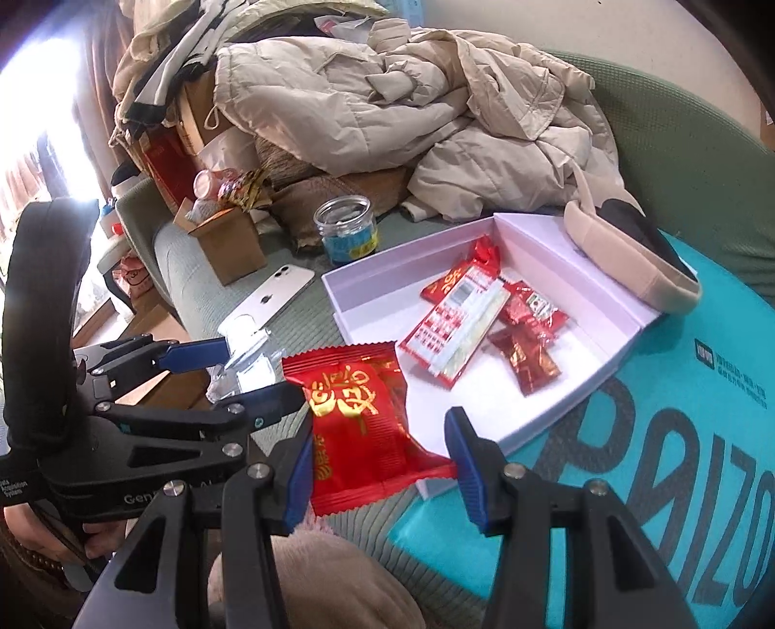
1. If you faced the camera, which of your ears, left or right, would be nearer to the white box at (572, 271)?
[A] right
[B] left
B
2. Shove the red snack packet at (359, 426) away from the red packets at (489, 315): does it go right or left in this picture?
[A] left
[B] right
A
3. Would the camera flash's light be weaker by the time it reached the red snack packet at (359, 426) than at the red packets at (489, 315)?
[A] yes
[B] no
B
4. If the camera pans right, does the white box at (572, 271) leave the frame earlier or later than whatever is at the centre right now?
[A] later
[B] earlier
A
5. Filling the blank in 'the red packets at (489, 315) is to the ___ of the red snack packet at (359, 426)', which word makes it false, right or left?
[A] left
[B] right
A
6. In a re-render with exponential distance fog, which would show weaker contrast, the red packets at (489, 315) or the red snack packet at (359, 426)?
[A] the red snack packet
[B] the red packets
B
